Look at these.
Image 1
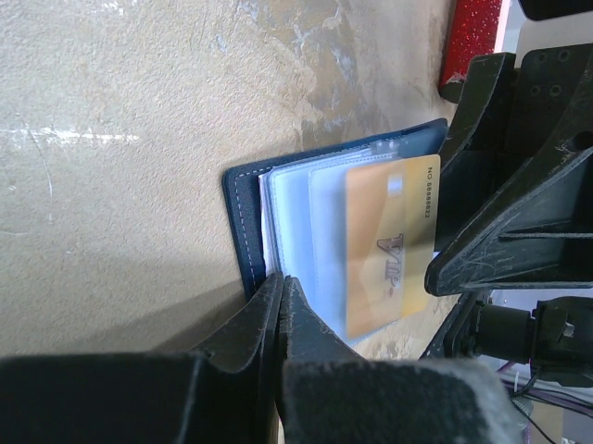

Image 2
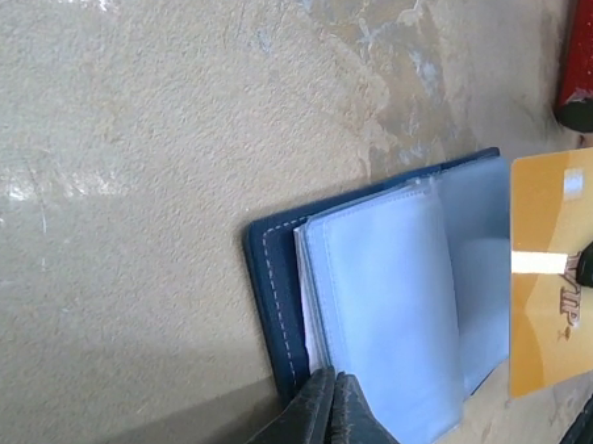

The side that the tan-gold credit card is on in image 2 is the right.
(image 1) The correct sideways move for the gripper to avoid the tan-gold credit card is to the left.
